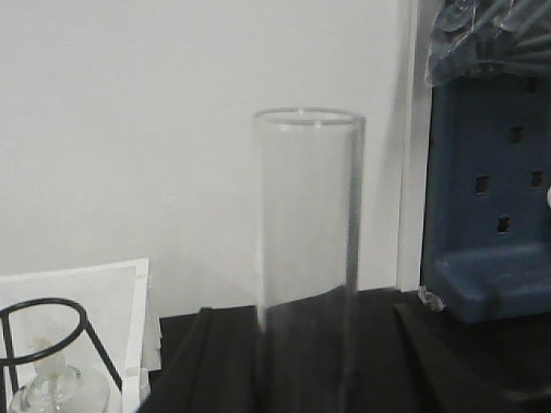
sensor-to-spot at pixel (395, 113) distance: 60cm
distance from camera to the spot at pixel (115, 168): 57cm
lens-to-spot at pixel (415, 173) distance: 62cm
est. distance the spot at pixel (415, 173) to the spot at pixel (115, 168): 33cm
